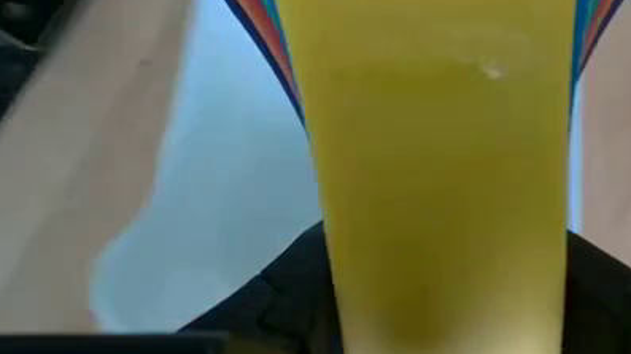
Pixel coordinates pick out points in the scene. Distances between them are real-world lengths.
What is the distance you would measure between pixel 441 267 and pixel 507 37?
3.1 centimetres

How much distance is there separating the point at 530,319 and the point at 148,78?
0.242 metres

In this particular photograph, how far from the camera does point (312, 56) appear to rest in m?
0.066

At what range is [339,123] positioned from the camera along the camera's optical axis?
66 mm

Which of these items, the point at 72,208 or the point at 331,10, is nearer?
the point at 331,10

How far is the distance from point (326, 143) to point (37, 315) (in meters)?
0.240

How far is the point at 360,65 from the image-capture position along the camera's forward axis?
0.209 feet

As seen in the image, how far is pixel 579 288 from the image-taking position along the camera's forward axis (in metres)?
0.068

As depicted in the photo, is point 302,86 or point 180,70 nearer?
point 302,86

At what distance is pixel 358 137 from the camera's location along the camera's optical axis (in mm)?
66

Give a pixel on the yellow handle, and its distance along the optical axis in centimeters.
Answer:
(441, 248), 6.8 centimeters

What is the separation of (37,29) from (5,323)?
0.146 meters

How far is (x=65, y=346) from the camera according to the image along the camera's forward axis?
3.8 cm

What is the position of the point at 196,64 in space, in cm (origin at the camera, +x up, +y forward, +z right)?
(4.5, 20.8, -4.7)

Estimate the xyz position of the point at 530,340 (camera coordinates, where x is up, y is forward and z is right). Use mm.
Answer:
(-23, 70, 30)

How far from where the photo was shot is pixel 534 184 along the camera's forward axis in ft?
0.210

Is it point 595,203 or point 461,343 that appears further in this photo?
point 595,203

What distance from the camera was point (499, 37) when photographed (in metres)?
0.059
